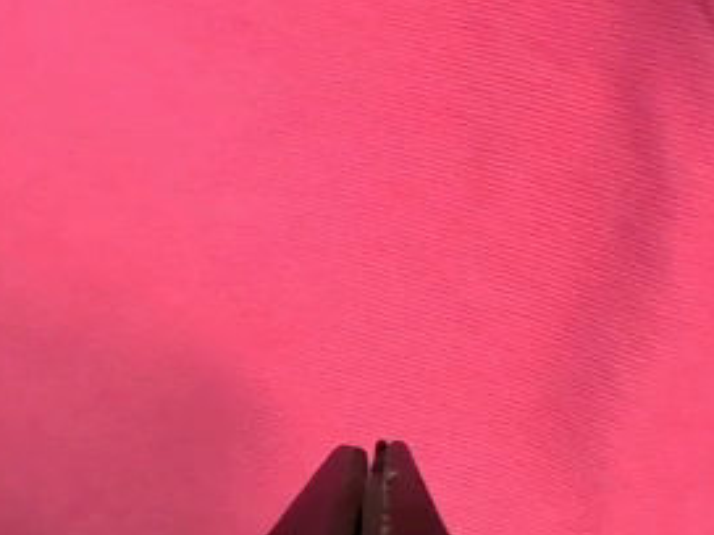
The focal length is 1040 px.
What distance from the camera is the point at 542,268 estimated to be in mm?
224

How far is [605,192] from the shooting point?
0.221 m

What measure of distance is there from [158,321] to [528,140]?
9.1cm

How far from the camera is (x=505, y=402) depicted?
0.227m

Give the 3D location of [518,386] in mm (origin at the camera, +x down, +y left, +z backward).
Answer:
(27, -36, -227)

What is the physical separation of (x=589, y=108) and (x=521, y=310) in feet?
0.149

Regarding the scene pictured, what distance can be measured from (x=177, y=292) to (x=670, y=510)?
120 mm

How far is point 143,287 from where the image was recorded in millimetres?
236

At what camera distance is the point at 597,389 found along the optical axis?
0.737 feet

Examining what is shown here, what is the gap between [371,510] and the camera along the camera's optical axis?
112 millimetres

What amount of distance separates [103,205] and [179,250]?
20 millimetres

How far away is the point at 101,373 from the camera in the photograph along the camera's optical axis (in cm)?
23.9

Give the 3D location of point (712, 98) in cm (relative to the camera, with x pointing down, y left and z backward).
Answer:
(-3.5, -7.5, -21.7)

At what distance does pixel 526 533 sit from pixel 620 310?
55 millimetres

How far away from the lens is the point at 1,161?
238 mm

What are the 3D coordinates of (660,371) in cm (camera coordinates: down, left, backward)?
(2.3, -6.6, -22.3)

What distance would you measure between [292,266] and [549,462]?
7.2 cm

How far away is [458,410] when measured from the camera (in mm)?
229
